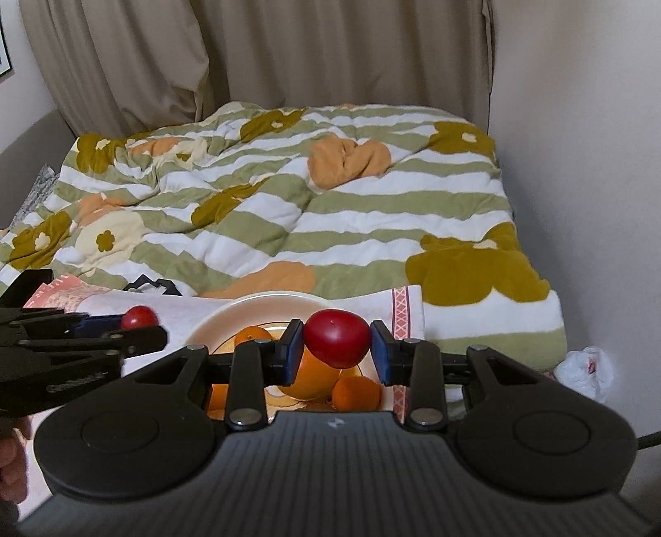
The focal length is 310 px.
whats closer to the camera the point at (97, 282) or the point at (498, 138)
the point at (97, 282)
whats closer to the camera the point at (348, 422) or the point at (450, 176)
the point at (348, 422)
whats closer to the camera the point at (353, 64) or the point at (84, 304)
the point at (84, 304)
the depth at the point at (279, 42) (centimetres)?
101.5 centimetres
